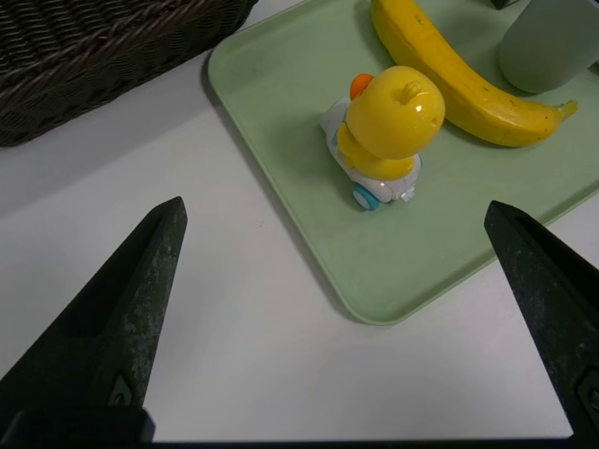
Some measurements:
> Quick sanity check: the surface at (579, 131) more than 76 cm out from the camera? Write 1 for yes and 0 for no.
0
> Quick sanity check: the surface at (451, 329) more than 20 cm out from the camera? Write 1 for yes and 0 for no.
1
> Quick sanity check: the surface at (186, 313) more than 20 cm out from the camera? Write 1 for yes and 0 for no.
1
